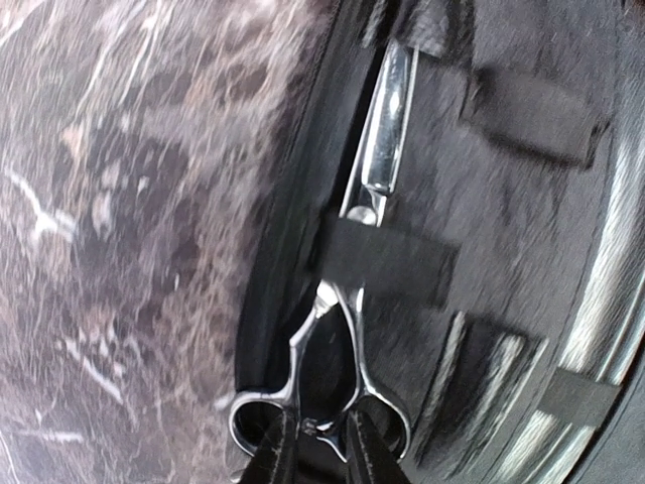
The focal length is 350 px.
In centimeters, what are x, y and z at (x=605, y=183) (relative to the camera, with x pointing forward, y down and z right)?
(7.4, -1.7, 8.3)

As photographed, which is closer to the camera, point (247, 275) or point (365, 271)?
point (365, 271)

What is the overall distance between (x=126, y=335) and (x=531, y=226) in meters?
0.14

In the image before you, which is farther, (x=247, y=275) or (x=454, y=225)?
(x=247, y=275)

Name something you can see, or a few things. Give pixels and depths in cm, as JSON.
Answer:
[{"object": "elastic strap", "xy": [388, 260], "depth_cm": 8.2}, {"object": "scissors", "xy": [386, 121], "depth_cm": 8.5}]

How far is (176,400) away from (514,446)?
12.3 cm

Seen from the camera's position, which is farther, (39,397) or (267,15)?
(39,397)

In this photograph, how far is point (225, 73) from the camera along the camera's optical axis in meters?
0.10

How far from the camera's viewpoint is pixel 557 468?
0.08 meters

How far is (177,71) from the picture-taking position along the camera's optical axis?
10.1cm

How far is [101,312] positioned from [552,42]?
0.18 m

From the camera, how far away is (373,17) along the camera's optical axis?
0.08 m

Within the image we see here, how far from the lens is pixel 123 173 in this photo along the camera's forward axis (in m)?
0.11

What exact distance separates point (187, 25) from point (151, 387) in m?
0.14

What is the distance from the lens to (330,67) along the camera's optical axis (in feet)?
0.28

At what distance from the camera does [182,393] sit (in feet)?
0.38

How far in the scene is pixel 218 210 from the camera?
0.342 feet

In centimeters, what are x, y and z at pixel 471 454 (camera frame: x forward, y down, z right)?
(9.1, 6.9, 5.1)
